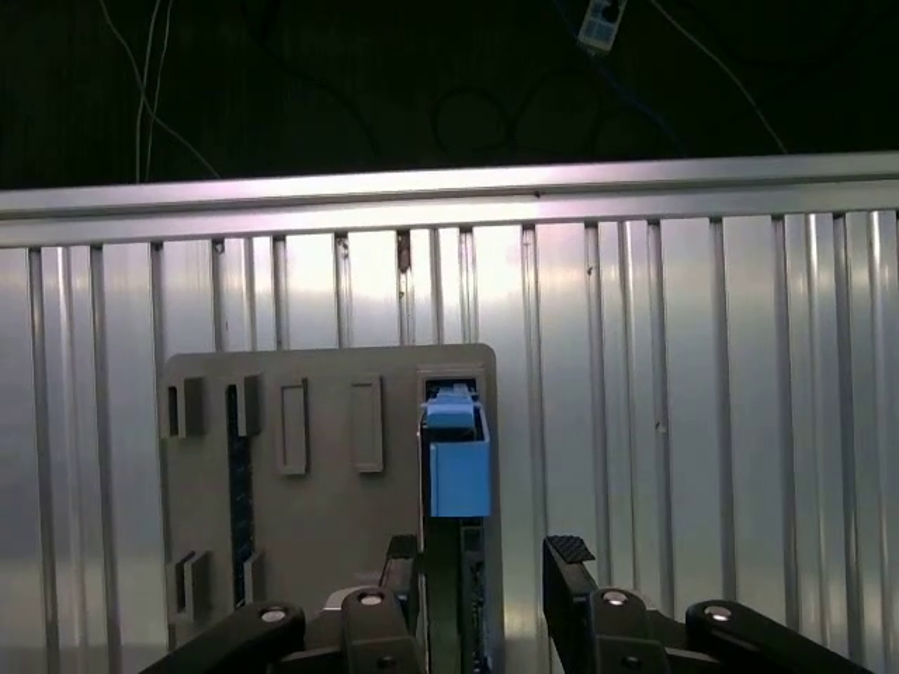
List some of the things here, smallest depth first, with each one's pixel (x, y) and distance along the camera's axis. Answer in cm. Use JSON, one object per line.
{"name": "blue plastic connector", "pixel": [457, 426], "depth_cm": 19.3}
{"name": "gray plastic board", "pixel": [290, 476], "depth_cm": 34.5}

